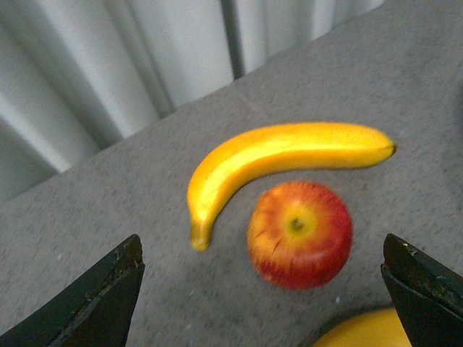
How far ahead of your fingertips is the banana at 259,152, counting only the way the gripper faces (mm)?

Still 148 mm.

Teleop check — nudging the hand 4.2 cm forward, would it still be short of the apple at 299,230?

yes

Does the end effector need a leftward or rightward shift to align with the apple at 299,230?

right

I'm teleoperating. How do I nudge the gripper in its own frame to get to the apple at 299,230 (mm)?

In the gripper frame, the offset from the fingertips to the apple at 299,230 is 32 mm to the right, 45 mm down and 56 mm forward.

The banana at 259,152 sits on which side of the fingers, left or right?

Confirmed: right.

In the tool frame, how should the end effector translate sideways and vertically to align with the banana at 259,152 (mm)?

Go 16 mm to the right and 36 mm down.

